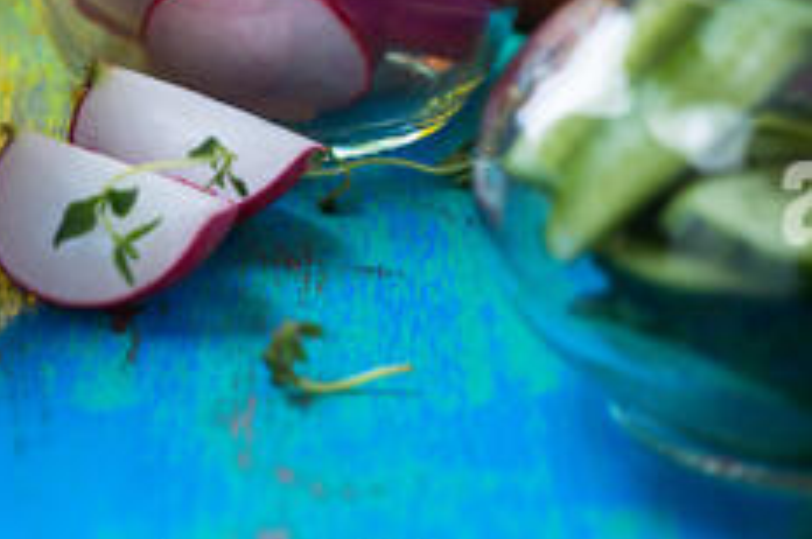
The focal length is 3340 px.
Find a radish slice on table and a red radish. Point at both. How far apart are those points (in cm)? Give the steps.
Radish slice on table: at (113, 236), depth ≈ 38.2 cm
Red radish: at (187, 127), depth ≈ 39.9 cm
Offset across the image ≈ 1.3 cm
Depth offset = 39.9 - 38.2 = 1.7 cm
Distance = sqrt(offset across the image^2 + depth offset^2) = sqrt(1.3^2 + 1.7^2) = 2.1 cm
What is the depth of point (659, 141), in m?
0.344
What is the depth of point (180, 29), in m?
0.405
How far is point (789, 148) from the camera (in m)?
0.344
